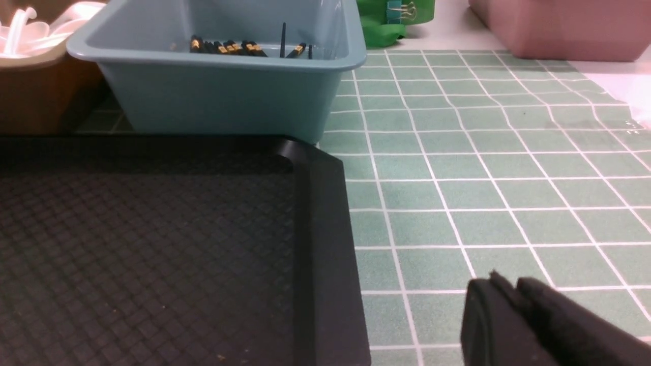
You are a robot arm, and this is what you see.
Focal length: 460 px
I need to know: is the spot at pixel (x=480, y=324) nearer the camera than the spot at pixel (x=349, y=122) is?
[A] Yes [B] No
A
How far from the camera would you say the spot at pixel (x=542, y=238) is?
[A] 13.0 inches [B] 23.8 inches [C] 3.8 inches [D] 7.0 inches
A
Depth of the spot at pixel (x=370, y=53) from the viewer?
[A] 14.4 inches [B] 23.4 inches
B
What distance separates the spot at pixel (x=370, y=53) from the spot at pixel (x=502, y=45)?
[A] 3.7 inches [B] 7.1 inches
B
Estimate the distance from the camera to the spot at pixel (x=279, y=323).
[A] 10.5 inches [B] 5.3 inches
A
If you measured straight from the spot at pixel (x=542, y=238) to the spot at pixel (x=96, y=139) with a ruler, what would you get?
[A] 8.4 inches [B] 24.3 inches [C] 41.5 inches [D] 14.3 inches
D
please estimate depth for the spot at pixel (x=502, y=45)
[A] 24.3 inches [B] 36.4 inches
A
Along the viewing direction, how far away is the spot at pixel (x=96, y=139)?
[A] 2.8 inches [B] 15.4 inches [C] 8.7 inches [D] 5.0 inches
B
